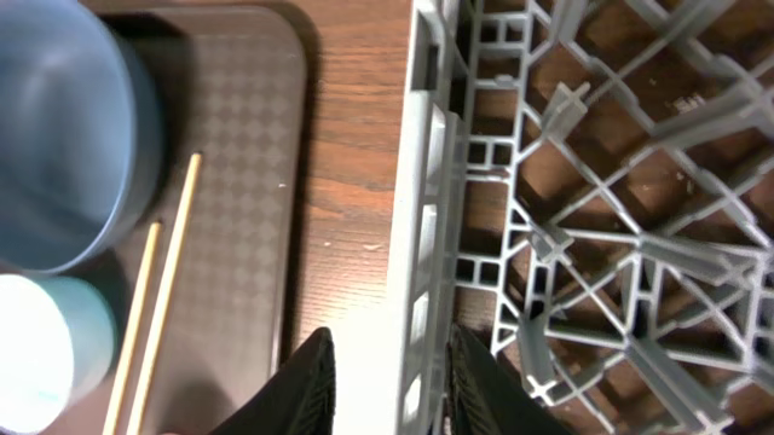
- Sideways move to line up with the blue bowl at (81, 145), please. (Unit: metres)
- 0.26m left
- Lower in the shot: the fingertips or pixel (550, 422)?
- pixel (550, 422)
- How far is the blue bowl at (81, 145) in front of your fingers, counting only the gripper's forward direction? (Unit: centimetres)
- 25cm
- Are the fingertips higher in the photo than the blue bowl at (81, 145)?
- no
